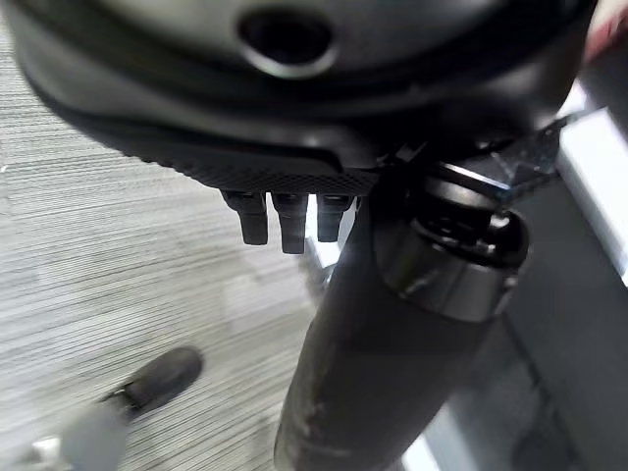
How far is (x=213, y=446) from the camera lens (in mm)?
482

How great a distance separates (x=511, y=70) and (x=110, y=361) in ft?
1.936

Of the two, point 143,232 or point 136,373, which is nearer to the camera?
point 136,373

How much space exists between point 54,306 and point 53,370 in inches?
3.67

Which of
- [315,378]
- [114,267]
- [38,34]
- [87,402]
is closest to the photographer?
[38,34]

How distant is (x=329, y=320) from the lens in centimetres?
8.2

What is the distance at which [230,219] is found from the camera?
0.588 m

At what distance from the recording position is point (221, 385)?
508 mm

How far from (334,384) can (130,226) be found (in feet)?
1.852

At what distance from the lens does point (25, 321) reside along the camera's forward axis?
434 mm

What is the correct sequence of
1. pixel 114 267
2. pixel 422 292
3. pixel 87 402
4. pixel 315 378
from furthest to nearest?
pixel 114 267
pixel 87 402
pixel 315 378
pixel 422 292

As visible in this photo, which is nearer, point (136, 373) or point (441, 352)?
point (441, 352)

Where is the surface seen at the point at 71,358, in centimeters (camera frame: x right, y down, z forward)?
(-38.4, 16.8, 44.3)

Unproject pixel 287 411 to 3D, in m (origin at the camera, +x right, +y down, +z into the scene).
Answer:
(-0.014, 0.058, 0.105)

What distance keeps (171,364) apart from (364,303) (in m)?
0.498

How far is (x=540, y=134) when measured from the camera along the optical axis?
6.1cm

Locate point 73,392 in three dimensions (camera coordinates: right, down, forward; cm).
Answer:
(-37.4, 21.3, 43.3)

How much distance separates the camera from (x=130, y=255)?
20.00 inches

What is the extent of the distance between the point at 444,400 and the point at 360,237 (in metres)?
0.050

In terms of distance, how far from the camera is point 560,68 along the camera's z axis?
0.158 feet

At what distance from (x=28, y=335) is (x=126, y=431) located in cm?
20.1

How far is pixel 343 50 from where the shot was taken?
4.4cm

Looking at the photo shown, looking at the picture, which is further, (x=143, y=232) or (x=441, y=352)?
(x=143, y=232)
